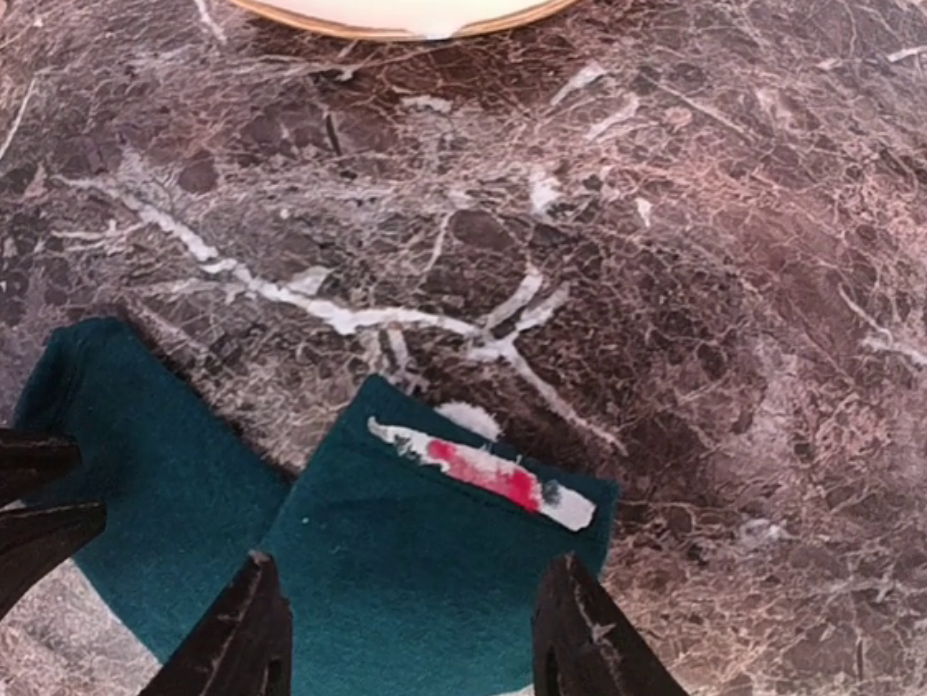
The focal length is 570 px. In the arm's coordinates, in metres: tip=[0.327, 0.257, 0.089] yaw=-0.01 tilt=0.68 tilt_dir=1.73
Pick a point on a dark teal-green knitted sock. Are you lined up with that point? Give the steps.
Dark teal-green knitted sock: pixel (411, 568)
Spot straight below the gripper: (446, 524)
Error right in the image ≈ -0.009 m
Error up in the image ≈ -0.011 m
Image right, in the arm's axes = (cos(yaw), sin(yaw)) = (cos(-0.01), sin(-0.01)) = (1.000, -0.010)
Image up, in the arm's axes = (-sin(yaw), cos(yaw)) = (0.010, 1.000)
Move = error right × image right + error up × image up = -0.009 × (1.000, -0.010) + (-0.011) × (0.010, 1.000) = (-0.009, -0.011) m
Goal = tip + move = (0.327, 0.257) + (-0.009, -0.011) = (0.318, 0.246) m
Length of the move = √((-0.009)² + (-0.011)²) = 0.014 m
Lined up (within 0.02 m)? 0.014 < 0.02, so yes
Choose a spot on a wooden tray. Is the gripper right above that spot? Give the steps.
Wooden tray: pixel (345, 28)
Spot straight below the gripper: (446, 524)
Error right in the image ≈ -0.026 m
Error up in the image ≈ 0.138 m
Image right, in the arm's axes = (cos(yaw), sin(yaw)) = (cos(-0.01), sin(-0.01)) = (1.000, -0.010)
Image up, in the arm's axes = (-sin(yaw), cos(yaw)) = (0.010, 1.000)
Move = error right × image right + error up × image up = -0.026 × (1.000, -0.010) + 0.138 × (0.010, 1.000) = (-0.025, 0.138) m
Goal = tip + move = (0.327, 0.257) + (-0.025, 0.138) = (0.302, 0.395) m
Length of the move = √((-0.025)² + 0.138²) = 0.140 m
Lined up (within 0.02 m)? 0.140 ≥ 0.02, so no
